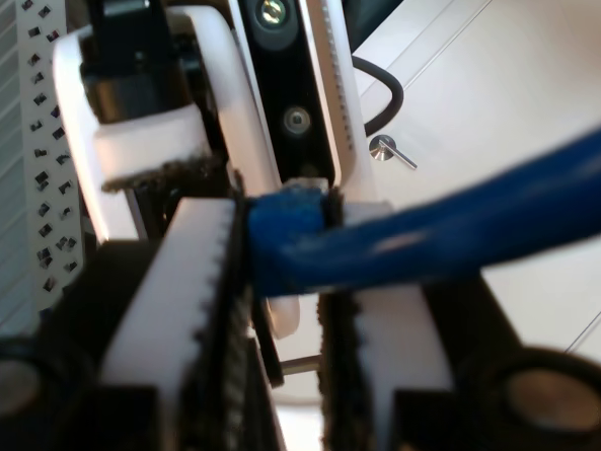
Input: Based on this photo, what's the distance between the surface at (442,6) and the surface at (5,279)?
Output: 2.52 meters.
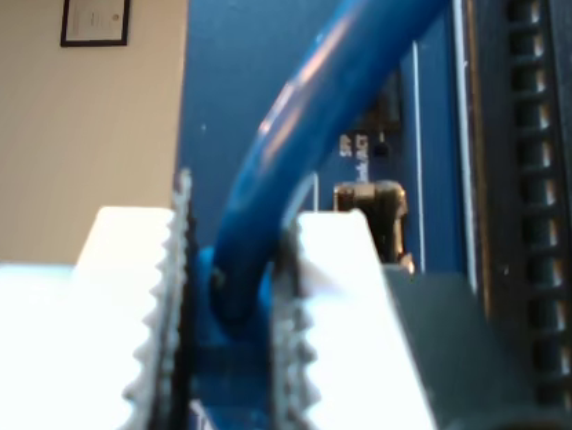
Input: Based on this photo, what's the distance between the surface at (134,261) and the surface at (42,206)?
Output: 4.25 meters.
